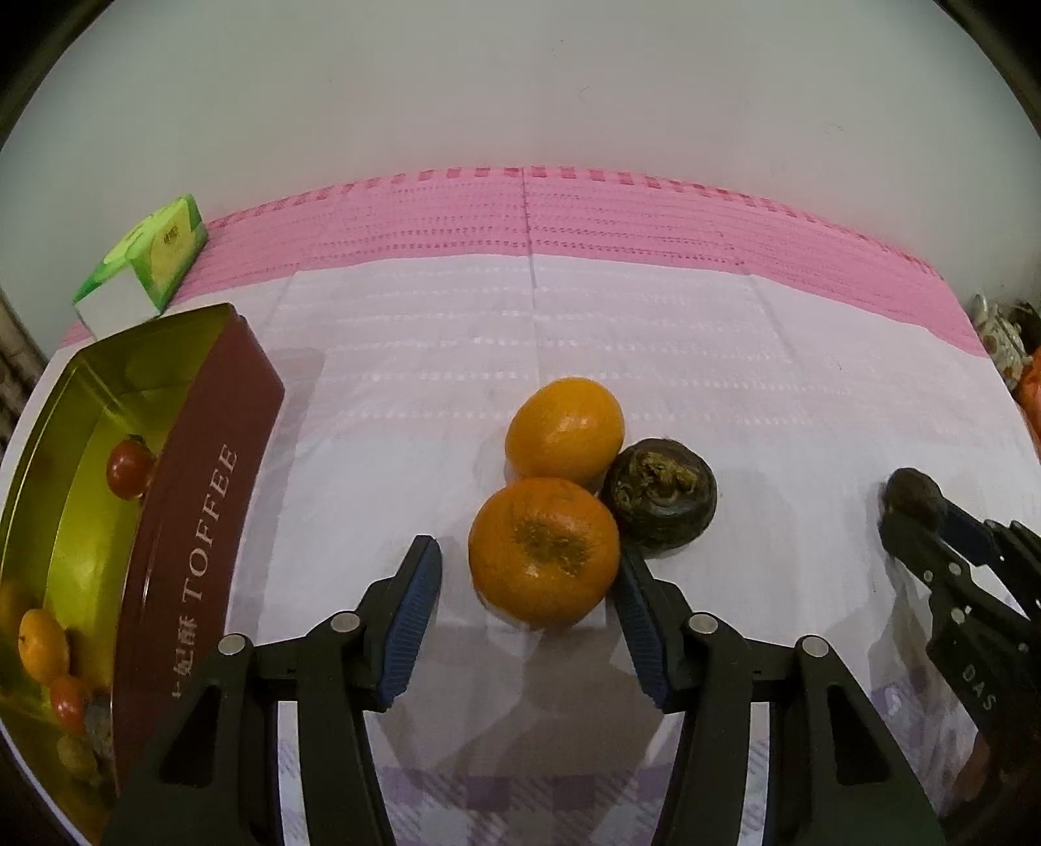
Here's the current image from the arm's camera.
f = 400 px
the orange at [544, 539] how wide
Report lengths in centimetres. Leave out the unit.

4.0

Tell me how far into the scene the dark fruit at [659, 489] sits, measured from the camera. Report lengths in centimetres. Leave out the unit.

11.5

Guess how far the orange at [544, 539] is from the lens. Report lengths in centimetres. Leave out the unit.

9.6

